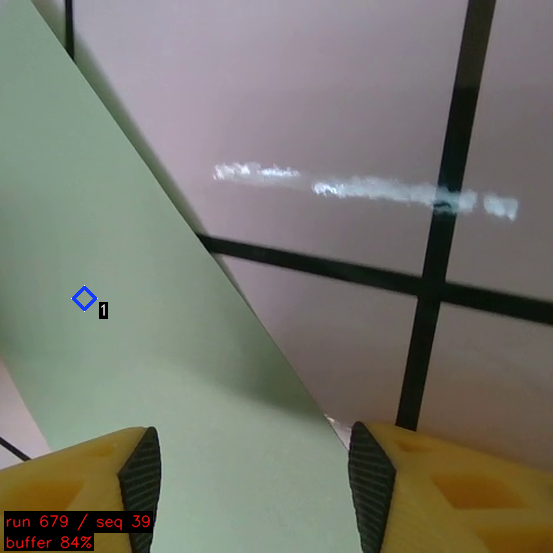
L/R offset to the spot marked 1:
2 in to the left.
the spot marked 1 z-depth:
5 in.
